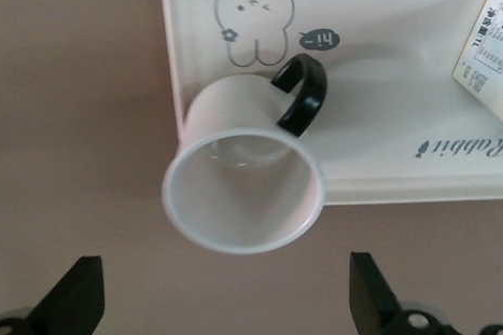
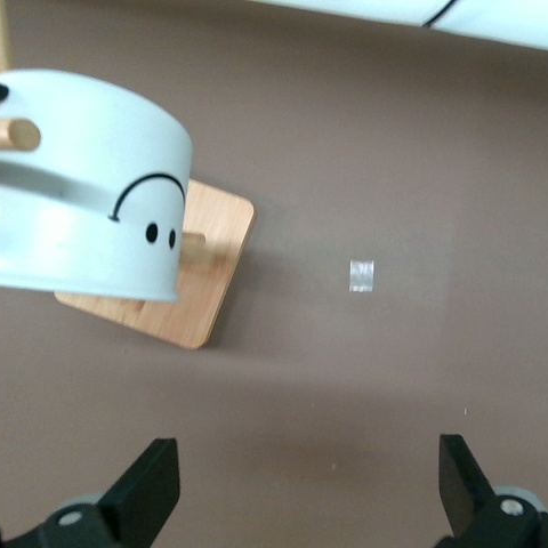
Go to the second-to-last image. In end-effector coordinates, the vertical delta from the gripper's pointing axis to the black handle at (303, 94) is 62 mm up.
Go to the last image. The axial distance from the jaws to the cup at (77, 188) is 14 mm.
